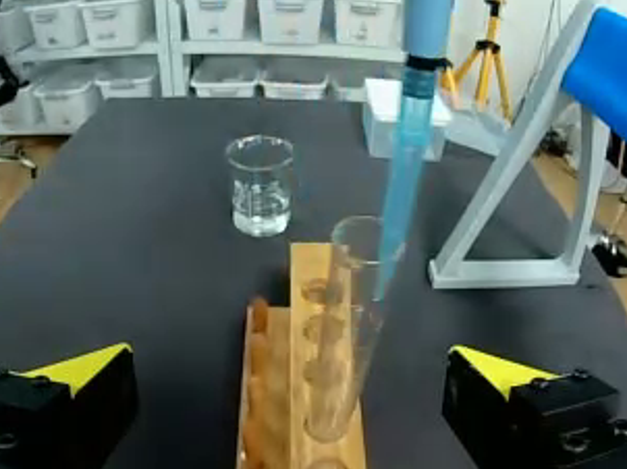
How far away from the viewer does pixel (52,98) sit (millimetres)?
1784 millimetres.
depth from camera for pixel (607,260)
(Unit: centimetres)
156.2 centimetres.
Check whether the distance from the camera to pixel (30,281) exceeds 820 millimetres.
No.
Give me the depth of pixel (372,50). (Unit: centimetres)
175.9 centimetres.
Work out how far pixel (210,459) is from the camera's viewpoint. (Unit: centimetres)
25.9 centimetres.
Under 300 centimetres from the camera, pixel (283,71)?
Yes.
